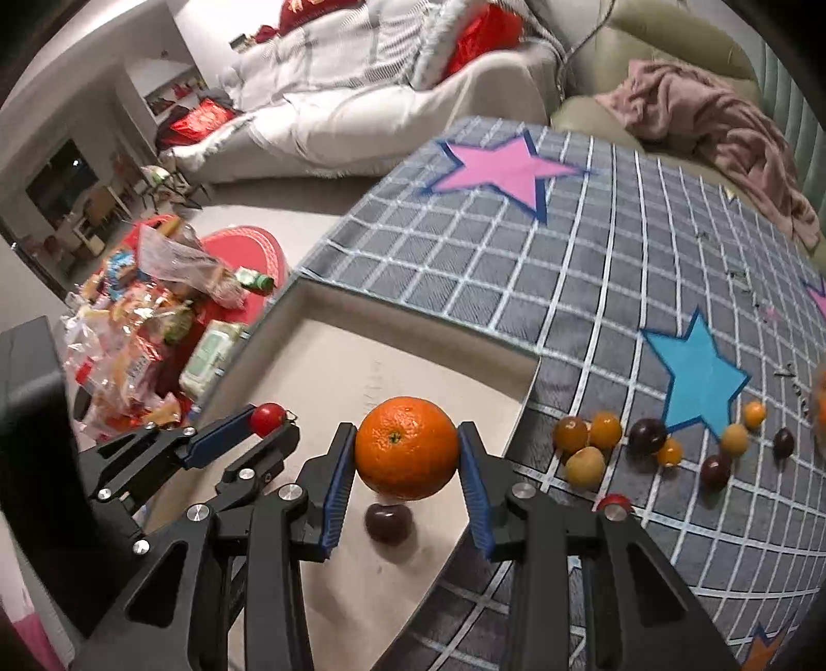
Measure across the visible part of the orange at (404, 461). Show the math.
Actual span ≈ 3.7 cm
Edge pixels: (399, 500), (414, 397)
Span in pixels = sqrt((414 - 399)^2 + (500 - 397)^2) = 104 px
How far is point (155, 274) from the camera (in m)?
0.407
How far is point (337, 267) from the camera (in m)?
0.304
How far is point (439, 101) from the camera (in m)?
0.700
